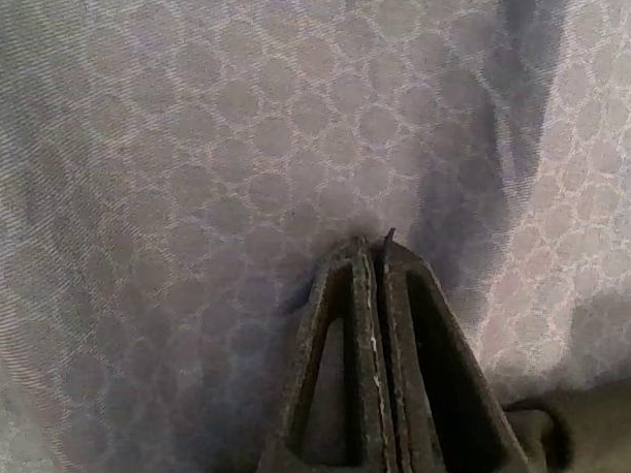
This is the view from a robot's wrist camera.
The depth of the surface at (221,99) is 12 cm.
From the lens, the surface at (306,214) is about 12 cm away.
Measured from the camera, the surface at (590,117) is 14 cm away.
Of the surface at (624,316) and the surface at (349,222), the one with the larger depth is the surface at (624,316).
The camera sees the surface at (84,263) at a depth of 11 cm.
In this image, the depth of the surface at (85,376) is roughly 12 cm.
